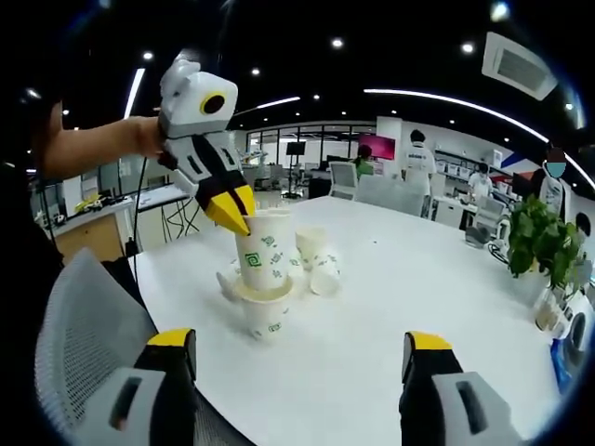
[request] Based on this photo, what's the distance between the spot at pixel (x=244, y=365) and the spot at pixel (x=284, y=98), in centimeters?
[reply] Looks like 473.1 cm.
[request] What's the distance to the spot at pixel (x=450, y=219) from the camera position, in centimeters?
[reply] Approximately 209.5 cm.
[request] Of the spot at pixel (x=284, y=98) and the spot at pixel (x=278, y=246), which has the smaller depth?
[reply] The closer one is the spot at pixel (x=278, y=246).
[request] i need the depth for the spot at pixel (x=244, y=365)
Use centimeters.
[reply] Estimated at 21.0 cm.
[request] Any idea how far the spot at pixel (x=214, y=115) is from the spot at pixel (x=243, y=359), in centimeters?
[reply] I'd say 29.6 cm.
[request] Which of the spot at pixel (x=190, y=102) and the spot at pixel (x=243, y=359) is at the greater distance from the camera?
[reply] The spot at pixel (x=243, y=359).
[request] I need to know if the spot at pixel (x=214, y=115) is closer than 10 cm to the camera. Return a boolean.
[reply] false
